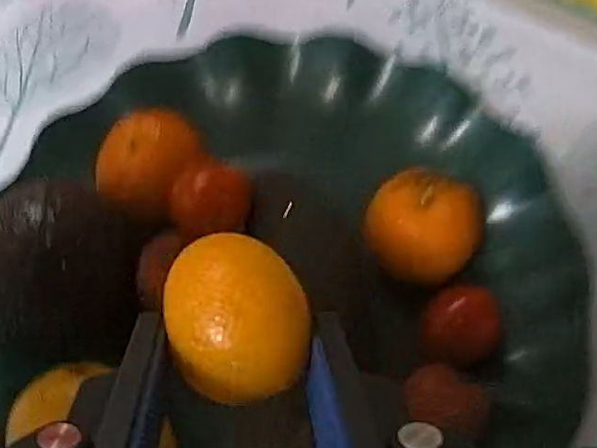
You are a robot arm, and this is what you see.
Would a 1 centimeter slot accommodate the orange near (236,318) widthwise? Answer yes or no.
no

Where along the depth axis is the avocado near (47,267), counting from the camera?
0.176 meters

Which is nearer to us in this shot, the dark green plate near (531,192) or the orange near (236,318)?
the orange

